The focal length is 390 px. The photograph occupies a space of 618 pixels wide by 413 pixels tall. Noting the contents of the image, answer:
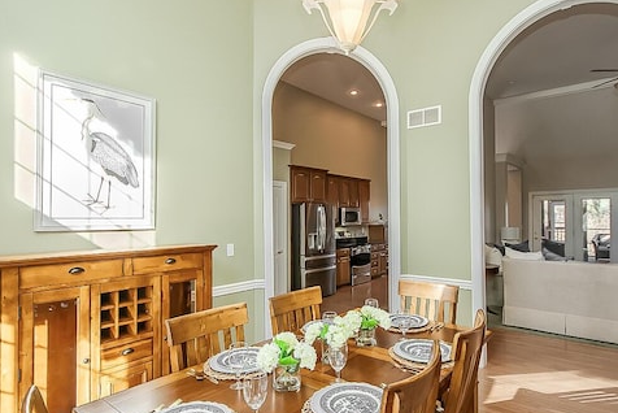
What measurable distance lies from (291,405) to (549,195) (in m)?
10.9

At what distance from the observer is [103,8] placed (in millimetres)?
2859

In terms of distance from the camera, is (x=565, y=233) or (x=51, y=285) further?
(x=565, y=233)

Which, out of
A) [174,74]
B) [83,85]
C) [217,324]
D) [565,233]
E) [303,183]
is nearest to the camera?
[217,324]

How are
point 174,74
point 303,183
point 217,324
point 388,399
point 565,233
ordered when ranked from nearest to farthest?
point 388,399 → point 217,324 → point 174,74 → point 303,183 → point 565,233

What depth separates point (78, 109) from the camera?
2696mm

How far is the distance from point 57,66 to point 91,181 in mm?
757

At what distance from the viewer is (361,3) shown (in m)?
2.16

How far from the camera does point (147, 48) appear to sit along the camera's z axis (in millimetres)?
3112

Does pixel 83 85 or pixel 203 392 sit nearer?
pixel 203 392

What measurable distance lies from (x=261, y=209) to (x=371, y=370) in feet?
7.88

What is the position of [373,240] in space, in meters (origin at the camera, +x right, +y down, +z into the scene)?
(1.63, 0.86, 9.56)

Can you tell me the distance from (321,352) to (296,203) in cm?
491

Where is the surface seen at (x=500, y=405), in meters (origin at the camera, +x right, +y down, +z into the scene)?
(1.50, 1.56, 2.93)

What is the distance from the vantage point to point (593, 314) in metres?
4.22

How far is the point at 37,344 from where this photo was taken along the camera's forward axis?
2147 mm

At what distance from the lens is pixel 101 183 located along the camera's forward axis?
9.23ft

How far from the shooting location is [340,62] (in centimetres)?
594

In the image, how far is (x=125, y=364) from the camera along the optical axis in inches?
97.2

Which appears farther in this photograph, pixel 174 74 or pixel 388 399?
pixel 174 74

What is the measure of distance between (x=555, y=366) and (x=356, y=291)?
4.35 meters

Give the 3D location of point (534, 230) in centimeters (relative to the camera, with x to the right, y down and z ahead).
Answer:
(622, 67, 1031)

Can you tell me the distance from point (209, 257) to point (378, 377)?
1716mm
